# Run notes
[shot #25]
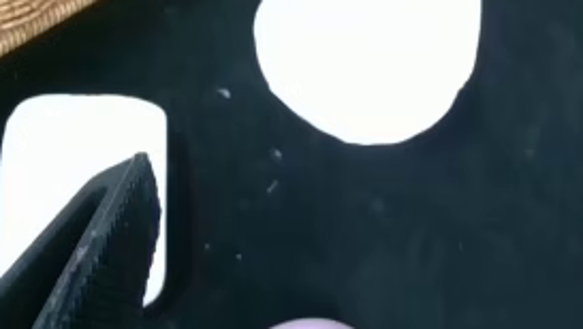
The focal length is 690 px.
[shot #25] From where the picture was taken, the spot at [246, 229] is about 0.293m away.
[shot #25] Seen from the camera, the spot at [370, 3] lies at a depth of 0.312m.
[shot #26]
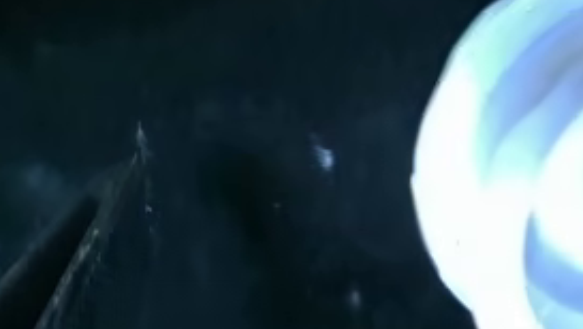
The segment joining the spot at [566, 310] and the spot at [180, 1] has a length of 0.103m.
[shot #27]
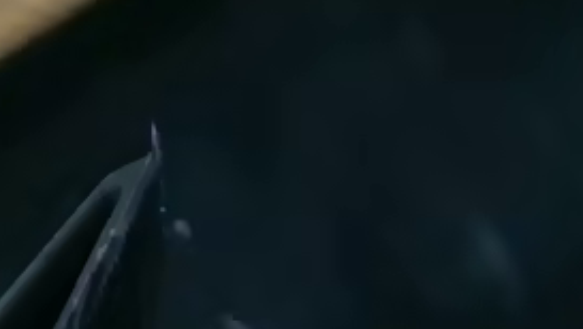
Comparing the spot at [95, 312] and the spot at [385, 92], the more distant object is the spot at [385, 92].
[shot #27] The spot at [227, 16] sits 0.210m from the camera.
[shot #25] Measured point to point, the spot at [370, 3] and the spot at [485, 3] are 0.091m apart.
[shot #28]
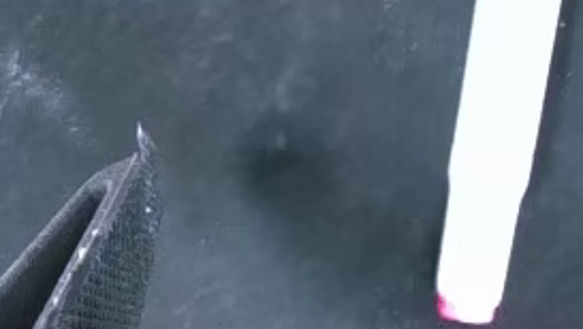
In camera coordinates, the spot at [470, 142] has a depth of 0.145m.
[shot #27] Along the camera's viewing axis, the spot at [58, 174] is 0.210m out.
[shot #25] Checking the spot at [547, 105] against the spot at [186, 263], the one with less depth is the spot at [186, 263].
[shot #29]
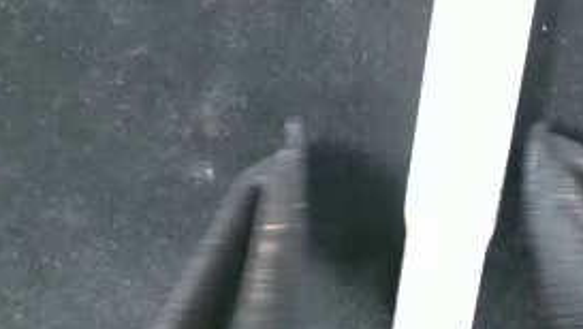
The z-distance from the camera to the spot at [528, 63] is 0.119m.
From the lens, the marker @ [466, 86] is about 0.120m away.
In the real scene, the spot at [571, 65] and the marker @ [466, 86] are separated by 0.019m, point to point.
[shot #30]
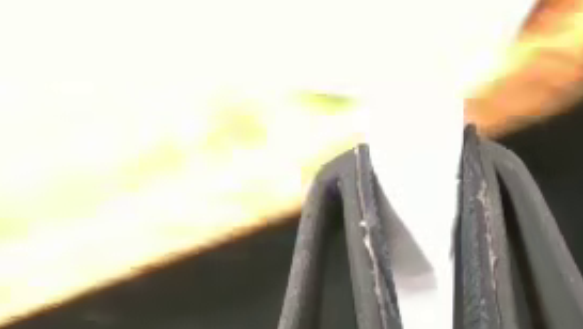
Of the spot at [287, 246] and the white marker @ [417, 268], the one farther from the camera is the spot at [287, 246].
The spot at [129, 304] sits 0.243m from the camera.
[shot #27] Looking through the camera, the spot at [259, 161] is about 0.211m away.
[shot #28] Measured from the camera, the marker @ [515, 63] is 0.139m away.
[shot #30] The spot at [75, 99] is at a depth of 0.253m.
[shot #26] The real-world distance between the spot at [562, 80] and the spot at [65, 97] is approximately 0.100m.
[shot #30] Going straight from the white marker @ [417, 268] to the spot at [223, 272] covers 0.125m.
